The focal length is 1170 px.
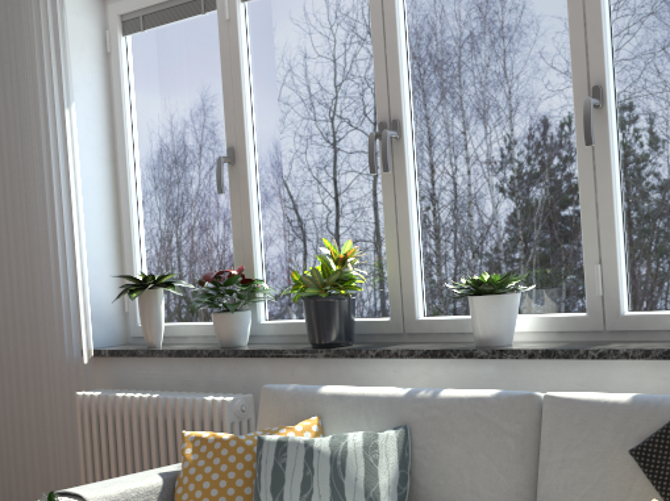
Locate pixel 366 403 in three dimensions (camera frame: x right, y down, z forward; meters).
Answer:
(0.09, 0.46, 3.50)

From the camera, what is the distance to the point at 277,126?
4496 mm

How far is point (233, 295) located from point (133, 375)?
0.64 metres

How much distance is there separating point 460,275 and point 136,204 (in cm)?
169

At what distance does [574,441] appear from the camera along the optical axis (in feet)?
9.92

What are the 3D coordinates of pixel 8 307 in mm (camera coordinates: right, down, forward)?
(-1454, 252, 5128)

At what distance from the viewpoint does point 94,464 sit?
4631 mm

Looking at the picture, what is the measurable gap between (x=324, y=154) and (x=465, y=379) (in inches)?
43.7

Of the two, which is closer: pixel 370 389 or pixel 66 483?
pixel 370 389

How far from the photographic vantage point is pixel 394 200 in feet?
13.5

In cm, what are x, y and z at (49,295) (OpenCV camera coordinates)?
(-122, 19, 491)

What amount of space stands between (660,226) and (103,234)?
246 centimetres

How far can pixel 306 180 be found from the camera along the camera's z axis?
14.5ft

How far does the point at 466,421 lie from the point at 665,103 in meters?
1.12

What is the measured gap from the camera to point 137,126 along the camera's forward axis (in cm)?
502

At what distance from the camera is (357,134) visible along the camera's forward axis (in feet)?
13.9

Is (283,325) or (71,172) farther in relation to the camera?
(71,172)

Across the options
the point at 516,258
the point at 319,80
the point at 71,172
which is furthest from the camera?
the point at 71,172

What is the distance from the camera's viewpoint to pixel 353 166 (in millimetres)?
4262

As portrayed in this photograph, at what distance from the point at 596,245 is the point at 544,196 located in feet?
0.84

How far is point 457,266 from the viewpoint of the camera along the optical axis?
13.1 ft

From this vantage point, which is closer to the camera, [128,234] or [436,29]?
[436,29]

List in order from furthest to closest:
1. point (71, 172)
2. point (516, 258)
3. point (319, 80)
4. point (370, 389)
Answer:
point (71, 172) > point (319, 80) > point (516, 258) > point (370, 389)
